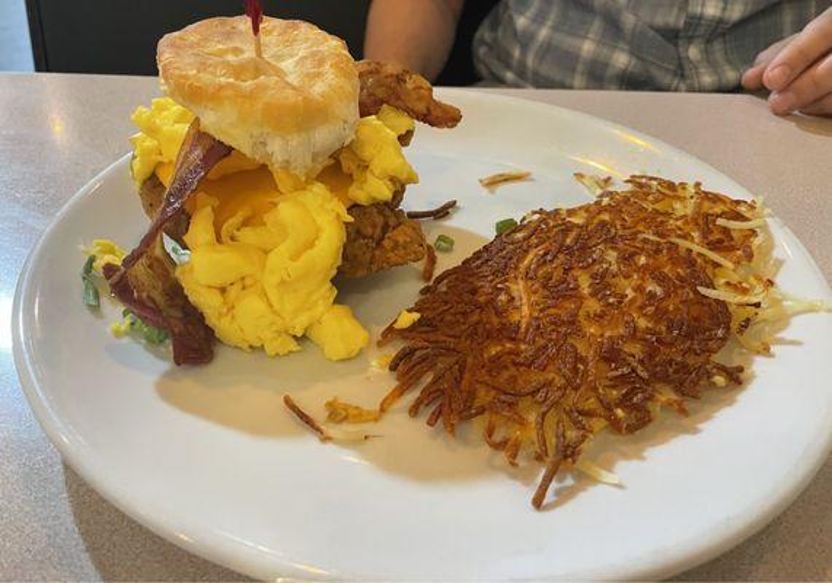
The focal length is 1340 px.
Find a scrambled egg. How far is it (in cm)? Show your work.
Location: (274, 232)
Opposite edges: (134, 121), (367, 334)
Apparent size = √((367 - 134)² + (334 - 121)²) = 316 px
True size ≈ 12.0 cm
Depth = focal length × true size / apparent size = 1340 × 12.0 / 316 = 50.9 cm
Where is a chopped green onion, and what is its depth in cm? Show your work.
Location: (89, 284)
Opposite edges: (88, 257), (92, 306)
Apparent size = √((92 - 88)² + (306 - 257)²) = 49 px
True size ≈ 2.0 cm
Depth = focal length × true size / apparent size = 1340 × 2.0 / 49 = 54.7 cm
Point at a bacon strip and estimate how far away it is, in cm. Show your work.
Location: (158, 268)
Opposite edges: (175, 362), (195, 120)
Apparent size = √((195 - 175)² + (362 - 120)²) = 243 px
True size ≈ 9.2 cm
Depth = focal length × true size / apparent size = 1340 × 9.2 / 243 = 50.7 cm
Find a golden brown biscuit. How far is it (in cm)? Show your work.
Location: (265, 88)
Opposite edges: (159, 48), (357, 120)
Apparent size = √((357 - 159)² + (120 - 48)²) = 211 px
True size ≈ 7.7 cm
Depth = focal length × true size / apparent size = 1340 × 7.7 / 211 = 48.9 cm
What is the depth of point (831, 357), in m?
0.488
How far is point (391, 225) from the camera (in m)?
0.539
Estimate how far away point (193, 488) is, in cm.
44.3
